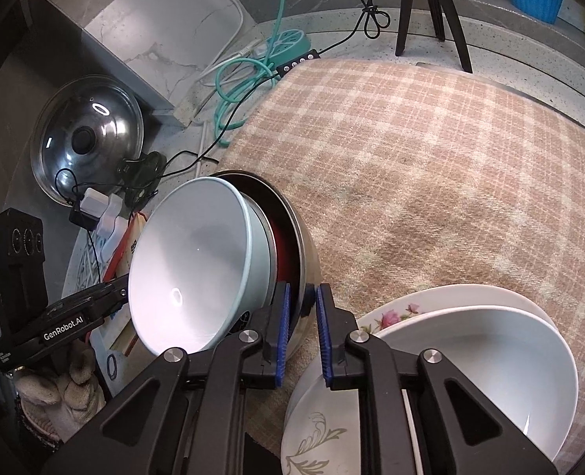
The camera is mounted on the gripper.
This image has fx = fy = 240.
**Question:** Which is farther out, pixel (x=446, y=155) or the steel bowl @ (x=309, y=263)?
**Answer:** pixel (x=446, y=155)

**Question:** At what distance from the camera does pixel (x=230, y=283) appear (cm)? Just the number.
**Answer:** 13.7

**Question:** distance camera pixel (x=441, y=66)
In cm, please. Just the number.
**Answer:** 21.2

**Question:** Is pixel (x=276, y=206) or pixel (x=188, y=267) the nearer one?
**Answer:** pixel (x=276, y=206)

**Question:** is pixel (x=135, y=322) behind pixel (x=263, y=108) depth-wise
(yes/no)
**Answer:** no

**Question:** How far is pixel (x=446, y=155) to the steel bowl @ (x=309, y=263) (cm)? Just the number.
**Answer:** 14.5

